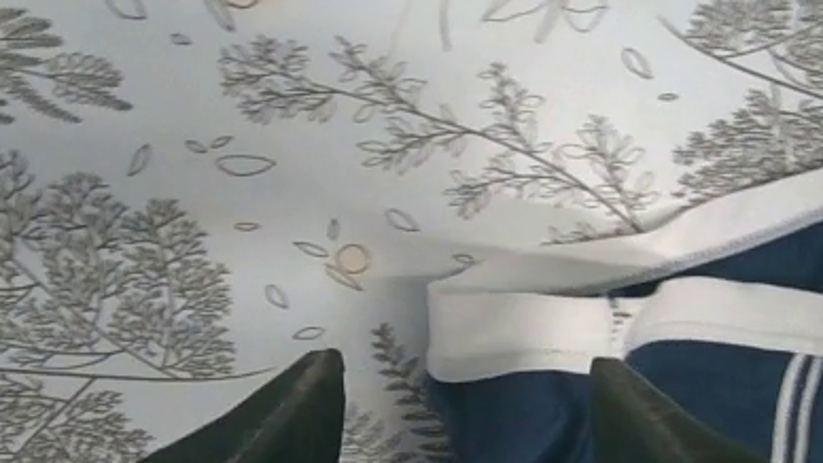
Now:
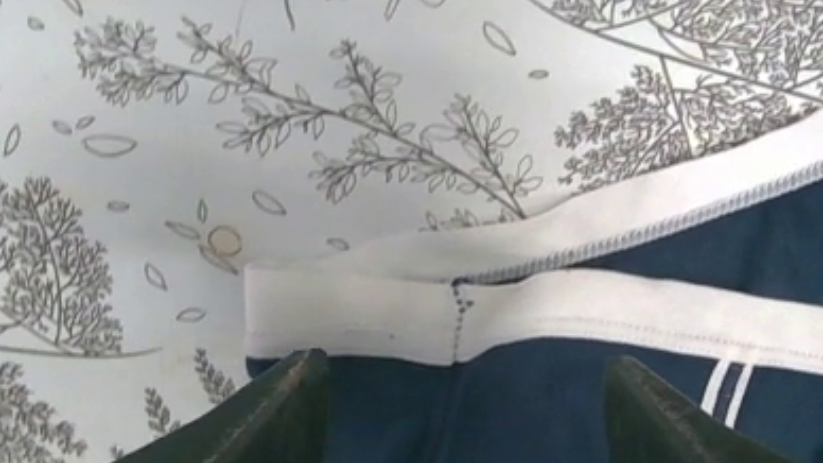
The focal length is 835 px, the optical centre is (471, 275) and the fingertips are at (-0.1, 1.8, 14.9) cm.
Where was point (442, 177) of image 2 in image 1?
[569, 193]
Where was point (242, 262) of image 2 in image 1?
[368, 279]
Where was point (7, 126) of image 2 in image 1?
[135, 146]
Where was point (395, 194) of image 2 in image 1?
[524, 210]
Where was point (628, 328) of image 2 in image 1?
[724, 328]
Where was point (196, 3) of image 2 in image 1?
[352, 22]
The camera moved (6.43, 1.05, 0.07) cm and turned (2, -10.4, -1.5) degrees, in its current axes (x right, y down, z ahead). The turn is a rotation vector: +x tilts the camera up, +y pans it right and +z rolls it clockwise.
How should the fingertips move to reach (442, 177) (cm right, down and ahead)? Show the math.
Same point in image 1: (569, 193)
Lens distortion: small
Without the rotation = (569, 193) rotated by (-2, 10.4, 1.5) degrees = (729, 225)
Parallax in x = 729 - 442 = 287 px
Pixels from centre = 729 - 471 = 258 px
Depth = (focal length · move right - pixels from centre · move ahead) / parallax = (835 · 6.43 - 258 · 0.07) / 287 = (5369.05 - 18.06) / 287 = 5350.99 / 287 = 18.6 cm
Right of the camera = (x - centre x) · depth / focal length = (442 - 471) · 18.6 / 835 = -0.6 cm
Down from the camera = (y - centre y) · depth / focal length = (177 - 275) · 18.6 / 835 = -2.2 cm
Offset = (right, down, depth) - fingertips = (-0.6, -2.2, 18.6) - (-0.1, 1.8, 14.9) = (-0.5, -4.0, 3.7) cm
Would closing now pinch that exact spot? no
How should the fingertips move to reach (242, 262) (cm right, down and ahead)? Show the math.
Same point in image 1: (368, 279)
Lens distortion: small
Without the rotation = (368, 279) rotated by (-2, 10.4, 1.5) degrees = (520, 307)
Parallax in x = 520 - 242 = 278 px
Pixels from centre = 520 - 471 = 49 px
Depth = (focal length · move right - pixels from centre · move ahead) / parallax = (835 · 6.43 - 49 · 0.07) / 278 = (5369.05 - 3.43) / 278 = 5365.62 / 278 = 19.3 cm
Right of the camera = (x - centre x) · depth / focal length = (242 - 471) · 19.3 / 835 = -5.3 cm
Down from the camera = (y - centre y) · depth / focal length = (262 - 275) · 19.3 / 835 = -0.3 cm
Offset = (right, down, depth) - fingertips = (-5.3, -0.3, 19.3) - (-0.1, 1.8, 14.9) = (-5.2, -2.1, 4.4) cm
Would closing now pinch that exact spot? no
